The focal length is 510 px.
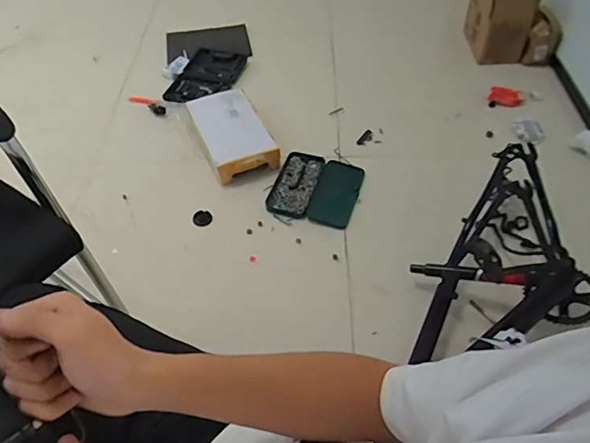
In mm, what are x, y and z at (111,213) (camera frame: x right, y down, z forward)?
(-522, -21, 1433)

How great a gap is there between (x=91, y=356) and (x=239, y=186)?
1.217 meters

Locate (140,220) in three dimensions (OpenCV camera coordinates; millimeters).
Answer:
(-430, -3, 1405)

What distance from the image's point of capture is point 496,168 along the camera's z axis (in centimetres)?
153.9

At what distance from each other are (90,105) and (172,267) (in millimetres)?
817

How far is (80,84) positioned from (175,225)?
856mm

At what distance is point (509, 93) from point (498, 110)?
0.324ft

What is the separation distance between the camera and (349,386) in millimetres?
437

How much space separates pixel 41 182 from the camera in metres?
0.842

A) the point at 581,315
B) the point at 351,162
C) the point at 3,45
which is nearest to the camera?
the point at 581,315

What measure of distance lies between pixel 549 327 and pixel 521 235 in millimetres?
316

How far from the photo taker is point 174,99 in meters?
1.786

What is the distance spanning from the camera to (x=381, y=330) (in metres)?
1.203

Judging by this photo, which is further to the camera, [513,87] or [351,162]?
[513,87]

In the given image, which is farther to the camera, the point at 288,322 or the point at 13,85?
the point at 13,85

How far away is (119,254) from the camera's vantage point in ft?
4.466

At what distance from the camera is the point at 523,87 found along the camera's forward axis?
184.7 cm

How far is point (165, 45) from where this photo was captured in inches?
80.68

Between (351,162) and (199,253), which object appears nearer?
(199,253)

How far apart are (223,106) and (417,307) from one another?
2.876ft

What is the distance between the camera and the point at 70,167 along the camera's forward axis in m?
1.600

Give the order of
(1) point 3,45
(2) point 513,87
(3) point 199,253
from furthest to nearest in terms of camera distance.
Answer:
(1) point 3,45, (2) point 513,87, (3) point 199,253

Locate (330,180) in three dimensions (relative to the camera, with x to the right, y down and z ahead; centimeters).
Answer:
(10.4, -12.3, 154.6)
